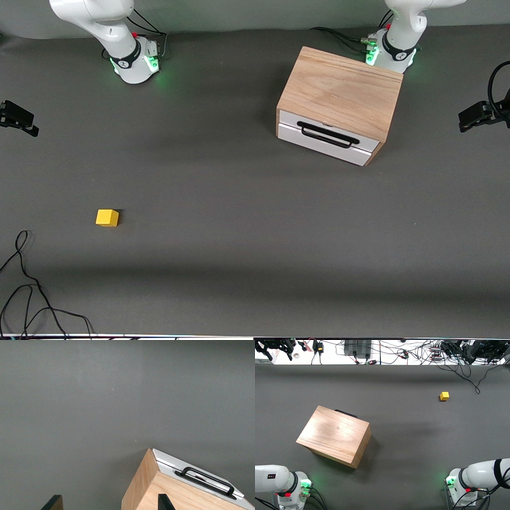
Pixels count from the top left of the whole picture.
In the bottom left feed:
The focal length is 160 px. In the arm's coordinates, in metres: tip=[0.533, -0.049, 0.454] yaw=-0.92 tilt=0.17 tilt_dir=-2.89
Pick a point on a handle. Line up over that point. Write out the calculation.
Handle: at (213, 478)
Going straight down, the gripper lands at: (126, 430)
Gap right in the picture: about 0.268 m
Gap up in the picture: about -0.131 m
Picture right, in the arm's axes = (cos(yaw), sin(yaw)) = (cos(-0.92), sin(-0.92)) = (0.606, -0.796)
Picture up, in the arm's axes = (-sin(yaw), cos(yaw)) = (0.796, 0.606)
Move = gap right * picture right + gap up * picture up = 0.268 * (0.606, -0.796) + (-0.131) * (0.796, 0.606) = (0.058, -0.293) m
Target = tip + move = (0.533, -0.049) + (0.058, -0.293) = (0.591, -0.342) m
Length of the move = sqrt(0.058^2 + (-0.293)^2) = 0.299 m
Lined up already (within 0.02 m)? 0.299 >= 0.02, so no
